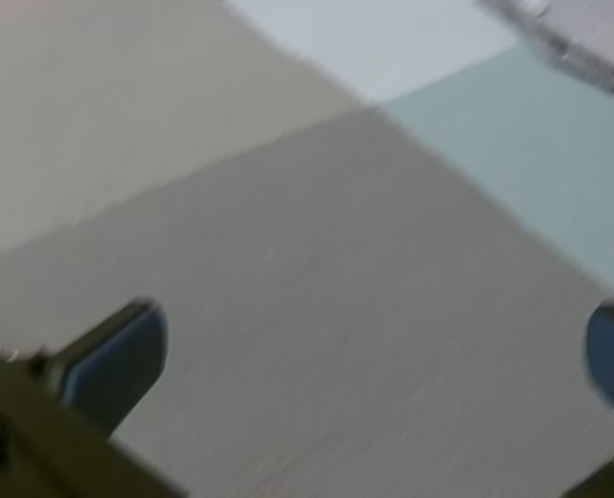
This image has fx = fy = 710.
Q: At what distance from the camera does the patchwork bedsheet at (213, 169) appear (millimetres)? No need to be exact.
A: 353
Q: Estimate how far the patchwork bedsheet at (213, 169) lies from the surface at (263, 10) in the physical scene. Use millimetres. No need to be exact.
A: 184
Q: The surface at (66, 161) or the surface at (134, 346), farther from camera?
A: surface at (66, 161)
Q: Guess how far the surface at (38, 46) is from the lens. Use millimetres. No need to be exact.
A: 450
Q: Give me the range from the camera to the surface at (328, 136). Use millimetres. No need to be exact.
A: 372
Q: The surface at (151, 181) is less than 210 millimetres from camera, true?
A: nope
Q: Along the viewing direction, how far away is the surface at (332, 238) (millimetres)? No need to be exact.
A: 316
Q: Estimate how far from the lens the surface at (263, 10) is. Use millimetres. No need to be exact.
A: 484
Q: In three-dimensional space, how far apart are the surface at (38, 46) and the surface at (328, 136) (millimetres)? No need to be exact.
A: 226
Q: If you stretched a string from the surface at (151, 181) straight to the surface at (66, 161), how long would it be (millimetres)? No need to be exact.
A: 52
